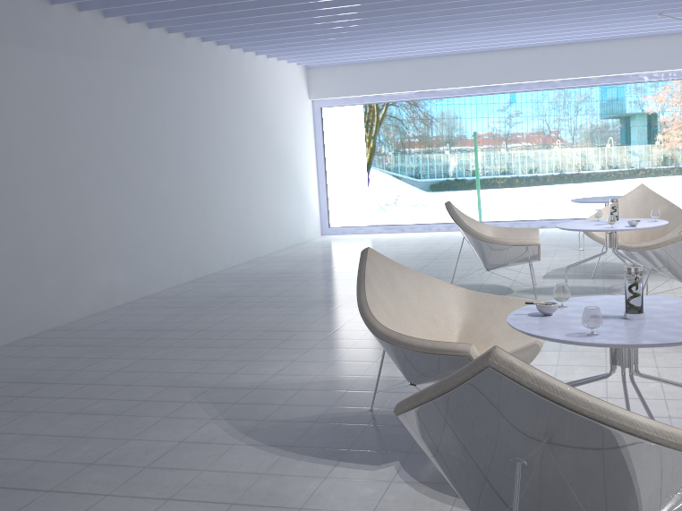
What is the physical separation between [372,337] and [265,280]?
9.60 ft

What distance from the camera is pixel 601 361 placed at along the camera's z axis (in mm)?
4180

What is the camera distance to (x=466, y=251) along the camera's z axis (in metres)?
9.00

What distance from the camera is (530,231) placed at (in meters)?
6.61

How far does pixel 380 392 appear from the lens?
3906mm

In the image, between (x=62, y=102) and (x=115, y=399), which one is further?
(x=62, y=102)

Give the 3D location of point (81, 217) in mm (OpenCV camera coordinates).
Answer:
(-2101, -304, 6539)

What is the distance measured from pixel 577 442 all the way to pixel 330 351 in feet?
10.6

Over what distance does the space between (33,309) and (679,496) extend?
205 inches

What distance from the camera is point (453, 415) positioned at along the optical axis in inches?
69.6

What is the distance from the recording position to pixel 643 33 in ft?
33.0

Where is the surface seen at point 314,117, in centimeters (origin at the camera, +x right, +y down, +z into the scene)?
(-39, -203, 1176)

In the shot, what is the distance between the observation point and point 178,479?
3003 mm

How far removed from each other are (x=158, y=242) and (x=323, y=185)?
457cm

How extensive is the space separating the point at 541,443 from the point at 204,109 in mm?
7408

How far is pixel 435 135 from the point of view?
12.9 metres

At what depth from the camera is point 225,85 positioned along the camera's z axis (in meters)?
9.04

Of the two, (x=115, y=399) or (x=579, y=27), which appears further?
(x=579, y=27)

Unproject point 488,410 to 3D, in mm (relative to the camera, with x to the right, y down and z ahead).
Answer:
(315, 331, 1682)

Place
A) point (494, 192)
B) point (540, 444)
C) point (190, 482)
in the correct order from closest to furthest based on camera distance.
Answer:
point (540, 444), point (190, 482), point (494, 192)

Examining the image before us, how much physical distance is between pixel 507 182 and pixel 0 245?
8.66 m

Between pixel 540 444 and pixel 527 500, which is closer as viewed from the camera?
pixel 540 444

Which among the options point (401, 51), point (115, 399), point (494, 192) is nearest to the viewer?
point (115, 399)
